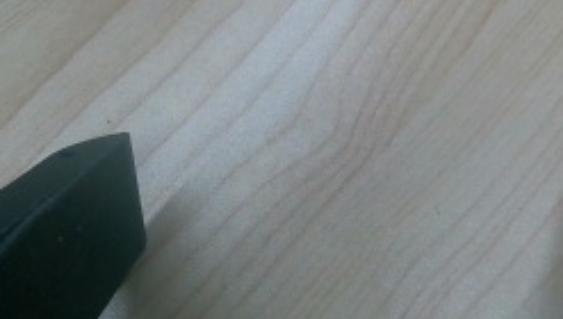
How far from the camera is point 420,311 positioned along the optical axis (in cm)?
12.5

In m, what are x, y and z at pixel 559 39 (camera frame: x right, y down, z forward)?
(0.089, -0.038, 0.147)

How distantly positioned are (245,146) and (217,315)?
0.046 meters

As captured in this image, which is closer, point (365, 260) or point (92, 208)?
point (92, 208)

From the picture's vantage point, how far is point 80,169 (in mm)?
82

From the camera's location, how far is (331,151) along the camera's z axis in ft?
0.462

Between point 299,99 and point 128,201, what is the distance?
6.7cm

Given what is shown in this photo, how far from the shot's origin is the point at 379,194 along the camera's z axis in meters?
0.136

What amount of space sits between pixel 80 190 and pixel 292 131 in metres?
0.074

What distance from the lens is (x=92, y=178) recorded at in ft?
0.271

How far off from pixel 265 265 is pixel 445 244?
0.048m

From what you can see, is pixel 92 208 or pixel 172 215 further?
pixel 172 215

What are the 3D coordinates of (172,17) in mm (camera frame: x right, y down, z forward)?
(-34, -45, 159)

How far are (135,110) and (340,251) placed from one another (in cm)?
7.2

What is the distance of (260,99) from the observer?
0.485ft

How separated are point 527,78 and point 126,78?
0.121 meters

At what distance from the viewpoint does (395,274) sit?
0.128 m

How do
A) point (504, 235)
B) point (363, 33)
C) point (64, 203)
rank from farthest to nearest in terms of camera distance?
1. point (363, 33)
2. point (504, 235)
3. point (64, 203)

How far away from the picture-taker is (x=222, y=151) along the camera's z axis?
0.143 m

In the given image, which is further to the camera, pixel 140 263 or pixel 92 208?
pixel 140 263

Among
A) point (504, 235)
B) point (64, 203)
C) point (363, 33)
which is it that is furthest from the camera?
point (363, 33)

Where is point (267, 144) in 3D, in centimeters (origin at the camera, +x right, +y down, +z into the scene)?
(-0.3, -0.4, 14.3)

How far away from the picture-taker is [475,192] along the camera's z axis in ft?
0.439
